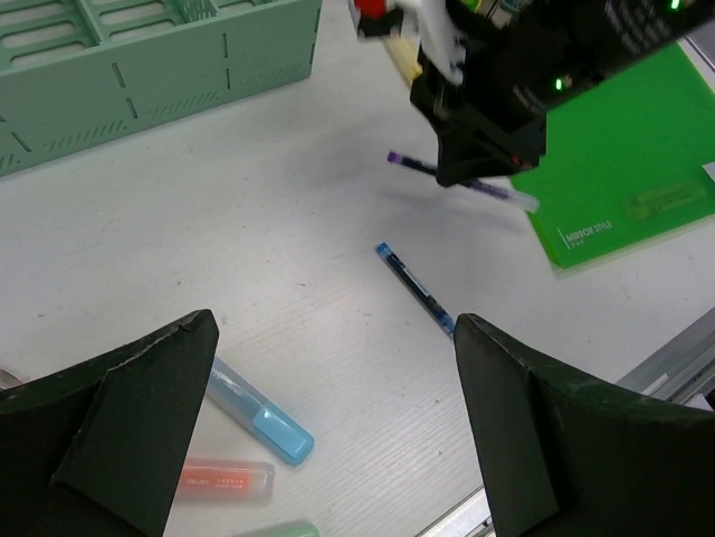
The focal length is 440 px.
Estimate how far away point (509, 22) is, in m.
0.245
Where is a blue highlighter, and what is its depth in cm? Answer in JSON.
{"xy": [263, 417], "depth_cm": 30.1}
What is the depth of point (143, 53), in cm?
30.0
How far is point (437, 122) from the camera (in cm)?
28.6
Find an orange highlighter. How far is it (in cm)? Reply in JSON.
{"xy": [225, 480], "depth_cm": 28.7}
